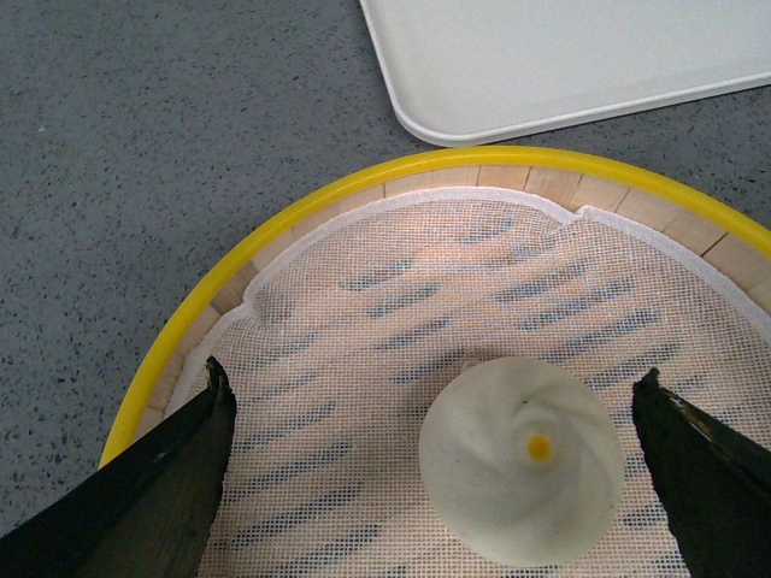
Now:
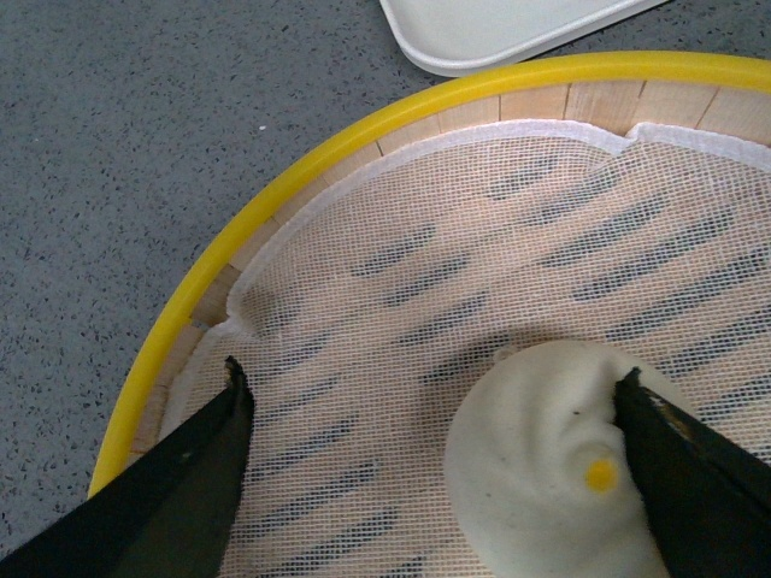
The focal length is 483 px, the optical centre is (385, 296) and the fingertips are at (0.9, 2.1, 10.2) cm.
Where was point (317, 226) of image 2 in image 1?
[329, 244]
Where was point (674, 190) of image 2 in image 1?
[604, 259]
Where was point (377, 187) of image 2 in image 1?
[382, 221]
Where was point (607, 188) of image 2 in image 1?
[557, 250]
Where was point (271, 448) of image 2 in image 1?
[263, 426]
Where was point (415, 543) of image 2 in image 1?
[382, 513]
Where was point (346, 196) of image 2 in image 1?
[356, 224]
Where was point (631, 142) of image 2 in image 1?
[578, 218]
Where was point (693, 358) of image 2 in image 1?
[607, 377]
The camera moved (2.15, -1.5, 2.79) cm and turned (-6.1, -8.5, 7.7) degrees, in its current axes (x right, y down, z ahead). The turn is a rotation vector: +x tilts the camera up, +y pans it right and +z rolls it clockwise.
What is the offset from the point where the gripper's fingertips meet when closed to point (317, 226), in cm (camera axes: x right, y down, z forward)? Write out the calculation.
Same point in image 1: (329, 244)
Lens distortion: small
With the camera's turn undone = (329, 244) rotated by (6.1, 8.5, -7.7) degrees = (390, 195)
Disparity in x = 390 - 317 = 73 px
Pixels from centre = 390 - 385 = 5 px
Depth = (focal length * move right - pixels from centre * move ahead) / disparity = (483 * 2.15 - 5 * 2.79) / 73 = (1038.45 - 13.95) / 73 = 1024.5 / 73 = 14.0 cm
Right of the camera = (x - centre x) * depth / focal length = (317 - 385) * 14.0 / 483 = -2.0 cm
Down from the camera = (y - centre y) * depth / focal length = (226 - 296) * 14.0 / 483 = -2.0 cm
From the fingertips = (right, down, depth) - fingertips = (-2.0, -2.0, 14.0) - (0.9, 2.1, 10.2) = (-2.9, -4.1, 3.8) cm
Between the fingers? no
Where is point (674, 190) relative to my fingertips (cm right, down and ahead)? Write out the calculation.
Same point in image 1: (604, 259)
Lens distortion: small
With the camera's turn undone = (604, 259) rotated by (6.1, 8.5, -7.7) degrees = (691, 164)
Disparity in y = 164 - 190 = -26 px
Pixels from centre = 164 - 296 = -132 px
Depth = (focal length * move down - pixels from centre * move ahead) / disparity = (483 * (-1.5) - (-132) * 2.79) / (-26) = (-724.5 - (-368.28)) / (-26) = -356.22 / (-26) = 13.7 cm
Right of the camera = (x - centre x) * depth / focal length = (674 - 385) * 13.7 / 483 = 8.2 cm
Down from the camera = (y - centre y) * depth / focal length = (190 - 296) * 13.7 / 483 = -3.0 cm
From the fingertips = (right, down, depth) - fingertips = (8.2, -3.0, 13.7) - (0.9, 2.1, 10.2) = (7.3, -5.1, 3.5) cm
Between the fingers? no
